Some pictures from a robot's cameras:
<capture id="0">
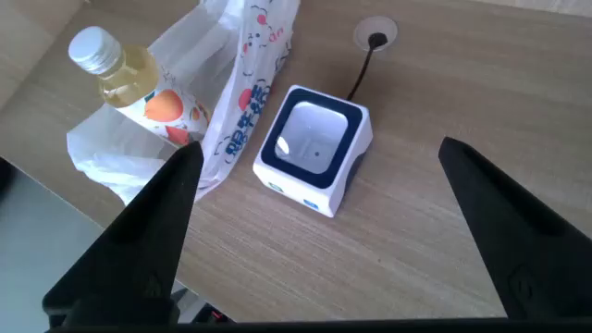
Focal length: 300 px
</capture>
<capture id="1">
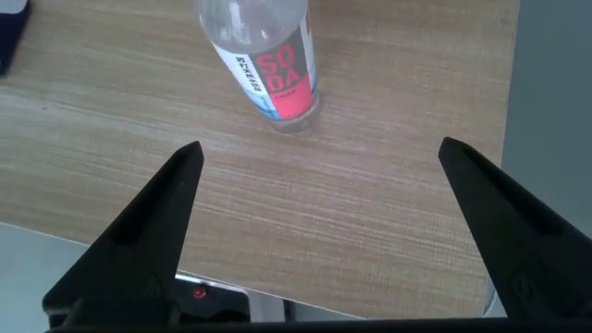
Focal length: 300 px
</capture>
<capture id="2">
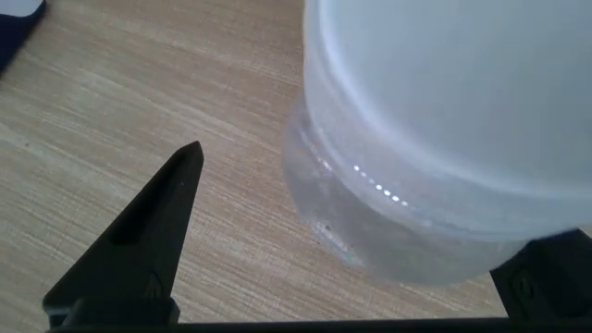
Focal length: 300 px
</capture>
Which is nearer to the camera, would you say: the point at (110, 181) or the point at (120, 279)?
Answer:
the point at (120, 279)
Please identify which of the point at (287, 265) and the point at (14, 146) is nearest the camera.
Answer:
the point at (287, 265)
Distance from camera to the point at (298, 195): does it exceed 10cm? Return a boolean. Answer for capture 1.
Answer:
true
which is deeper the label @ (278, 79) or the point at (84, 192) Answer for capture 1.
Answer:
the point at (84, 192)
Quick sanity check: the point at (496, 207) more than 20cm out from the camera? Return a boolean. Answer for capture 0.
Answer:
false
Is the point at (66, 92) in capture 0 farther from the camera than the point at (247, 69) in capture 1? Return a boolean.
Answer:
true
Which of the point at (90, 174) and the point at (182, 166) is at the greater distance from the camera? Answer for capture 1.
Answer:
the point at (90, 174)
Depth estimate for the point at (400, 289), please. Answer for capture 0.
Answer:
~30.6cm
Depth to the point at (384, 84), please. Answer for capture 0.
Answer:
~40.0cm
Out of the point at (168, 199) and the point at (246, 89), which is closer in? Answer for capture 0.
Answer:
the point at (168, 199)
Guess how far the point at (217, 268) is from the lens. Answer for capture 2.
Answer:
~21.6cm
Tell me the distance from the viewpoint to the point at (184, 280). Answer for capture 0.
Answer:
~35.7cm
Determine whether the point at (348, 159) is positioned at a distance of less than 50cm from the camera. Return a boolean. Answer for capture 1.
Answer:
true
